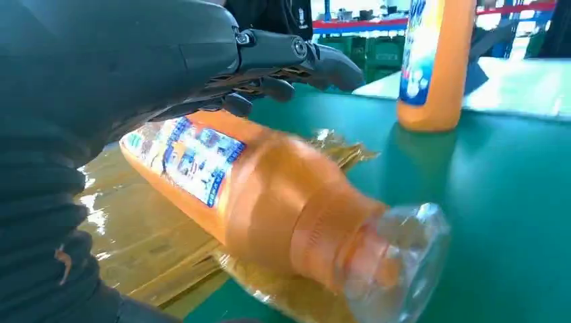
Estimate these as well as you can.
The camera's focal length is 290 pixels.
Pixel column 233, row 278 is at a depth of 199 mm.
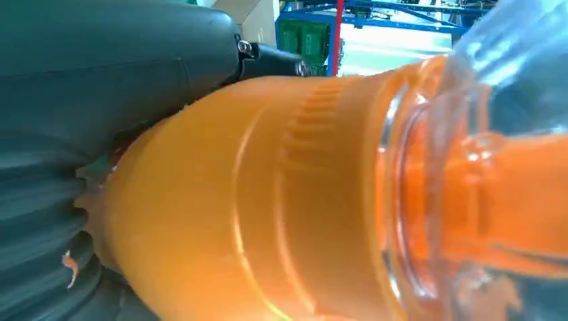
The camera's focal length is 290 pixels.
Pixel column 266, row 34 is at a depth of 936 mm.
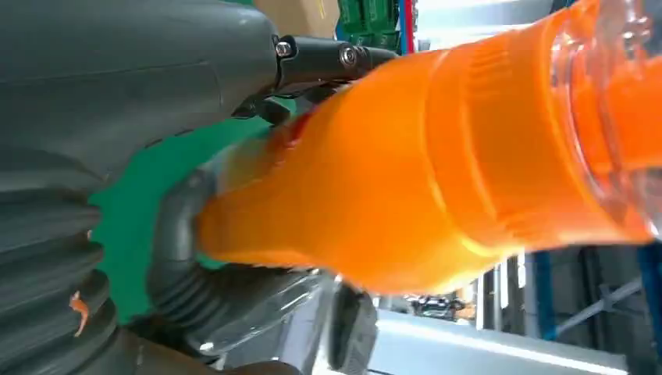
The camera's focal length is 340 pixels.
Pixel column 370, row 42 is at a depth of 3193 mm.
